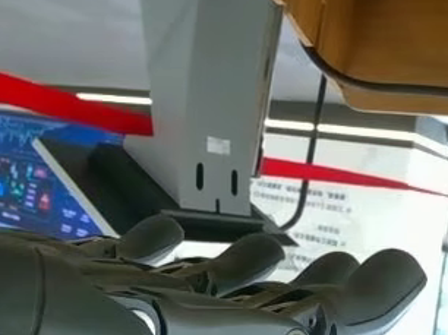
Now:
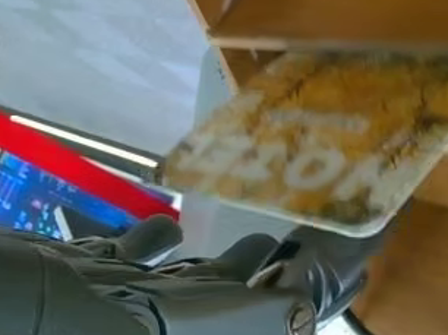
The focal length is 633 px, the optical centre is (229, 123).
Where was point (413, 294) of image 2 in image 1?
[376, 48]
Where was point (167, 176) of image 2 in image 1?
out of view
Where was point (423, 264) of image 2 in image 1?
[379, 23]
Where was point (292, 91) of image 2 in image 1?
out of view
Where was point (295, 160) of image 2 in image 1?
out of view
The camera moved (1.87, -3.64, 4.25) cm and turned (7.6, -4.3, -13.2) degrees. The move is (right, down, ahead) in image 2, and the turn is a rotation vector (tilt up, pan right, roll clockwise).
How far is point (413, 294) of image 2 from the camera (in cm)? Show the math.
Match in image 1: (376, 48)
Lens distortion: small
With the camera's turn undone = (376, 48) rotated by (-7.6, 4.3, 13.2) degrees = (430, 173)
Disparity in y = 173 − 294 = -121 px
Pixels from centre = 173 − 123 = 50 px
Depth = (focal length × move down − pixels from centre × move ahead) ÷ disparity = (633 × (-3.64) − 50 × 4.25) ÷ (-121) = (-2304.12 − 212.5) ÷ (-121) = -2516.62 ÷ (-121) = 20.8 cm
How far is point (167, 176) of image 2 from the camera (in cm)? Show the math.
Match in image 1: out of view, so can't triangulate
Depth ≈ 10.9 cm
